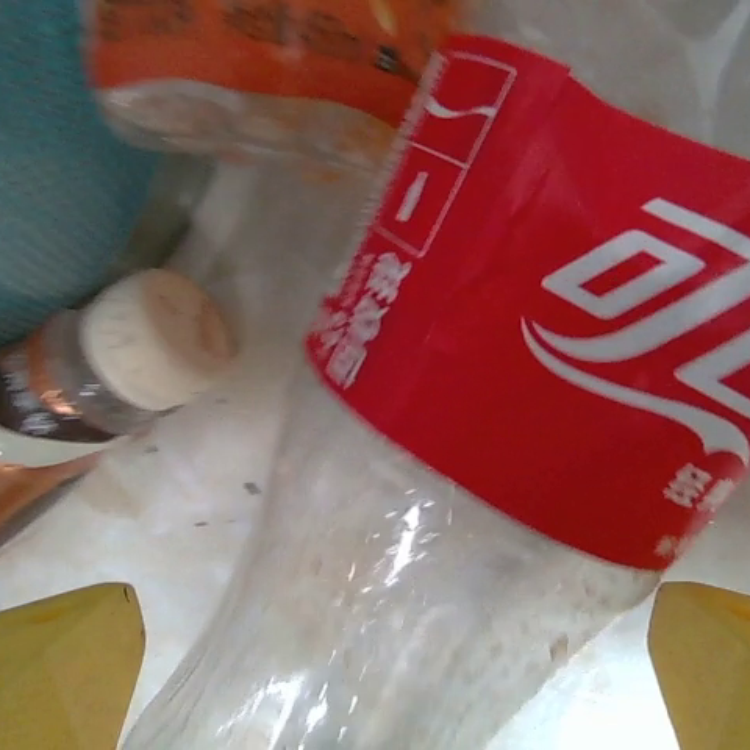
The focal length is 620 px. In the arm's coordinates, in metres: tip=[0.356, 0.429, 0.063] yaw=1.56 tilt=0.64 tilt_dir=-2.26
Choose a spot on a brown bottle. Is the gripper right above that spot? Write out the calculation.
Brown bottle: at (2, 428)
Where the gripper would land: (497, 534)
Gap right in the image ~ -0.108 m
Gap up in the image ~ 0.021 m
Image right, in the arm's axes = (cos(yaw), sin(yaw)) = (cos(1.56), sin(1.56)) = (0.011, 1.000)
Image up, in the arm's axes = (-sin(yaw), cos(yaw)) = (-1.000, 0.011)
Move = gap right * image right + gap up * image up = -0.108 * (0.011, 1.000) + 0.021 * (-1.000, 0.011) = (-0.022, -0.108) m
New position = tip + move = (0.356, 0.429) + (-0.022, -0.108) = (0.334, 0.321) m
Length of the move = sqrt((-0.022)**2 + (-0.108)**2) = 0.110 m
Lined up (within 0.02 m)? 0.110 >= 0.02, so no
